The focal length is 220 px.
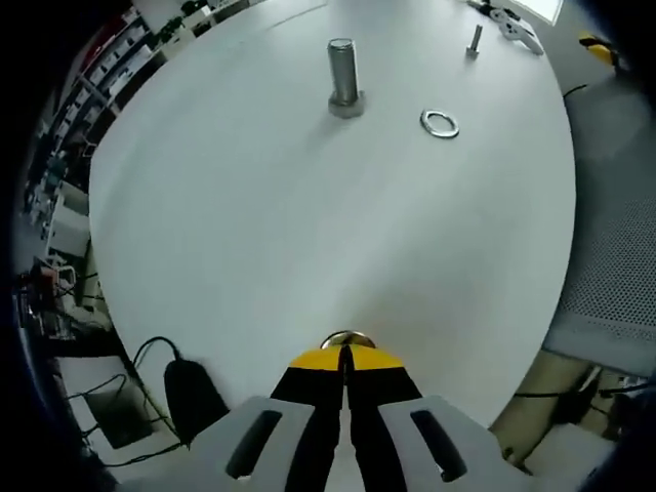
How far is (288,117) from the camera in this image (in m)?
0.166

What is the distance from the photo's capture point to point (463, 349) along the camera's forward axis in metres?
0.114

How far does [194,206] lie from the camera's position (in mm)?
157

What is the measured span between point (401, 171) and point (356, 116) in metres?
0.066

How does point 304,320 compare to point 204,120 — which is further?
point 204,120

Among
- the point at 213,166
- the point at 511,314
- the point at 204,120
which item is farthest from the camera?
the point at 204,120

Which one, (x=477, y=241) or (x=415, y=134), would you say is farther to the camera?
(x=415, y=134)

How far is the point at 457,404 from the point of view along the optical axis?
0.105 metres

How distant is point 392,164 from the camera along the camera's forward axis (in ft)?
0.474

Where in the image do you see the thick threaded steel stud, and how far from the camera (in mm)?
[344, 76], 120 mm

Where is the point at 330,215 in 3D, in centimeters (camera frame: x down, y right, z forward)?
(-2.2, -0.8, 14.1)

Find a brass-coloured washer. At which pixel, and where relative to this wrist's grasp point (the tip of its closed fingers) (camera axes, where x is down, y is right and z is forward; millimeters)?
(342, 337), offset (2, 3, -2)

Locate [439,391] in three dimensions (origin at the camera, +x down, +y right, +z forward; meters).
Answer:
(0.093, 0.064, 0.110)

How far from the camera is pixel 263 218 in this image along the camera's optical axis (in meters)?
0.146

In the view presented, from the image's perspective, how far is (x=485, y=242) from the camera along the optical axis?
12.6 centimetres

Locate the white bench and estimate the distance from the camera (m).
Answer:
(256,226), 0.145 m

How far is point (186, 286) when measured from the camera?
0.467 feet

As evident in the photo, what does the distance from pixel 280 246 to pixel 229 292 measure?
51mm

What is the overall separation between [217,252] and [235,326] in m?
0.056

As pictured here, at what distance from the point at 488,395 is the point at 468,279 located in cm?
9.1
